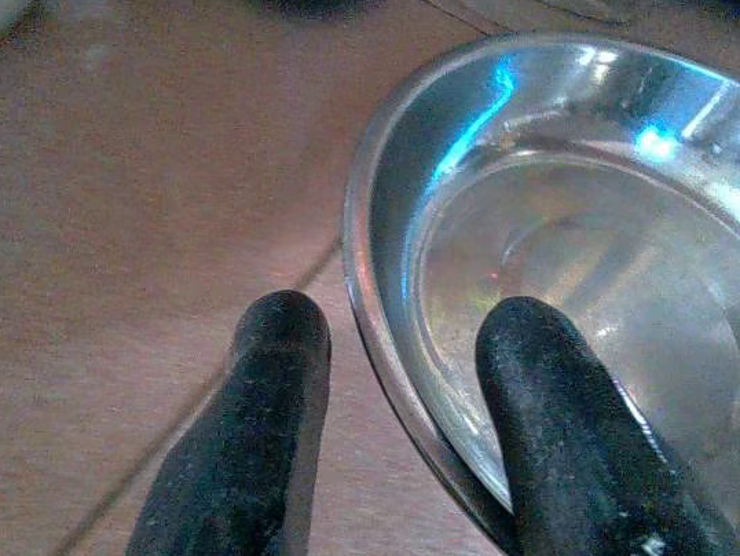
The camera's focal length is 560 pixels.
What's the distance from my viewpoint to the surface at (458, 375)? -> 0.127 m
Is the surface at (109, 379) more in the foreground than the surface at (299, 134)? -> Yes
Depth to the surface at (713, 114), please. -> 0.178 m
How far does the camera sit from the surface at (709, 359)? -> 0.152 m
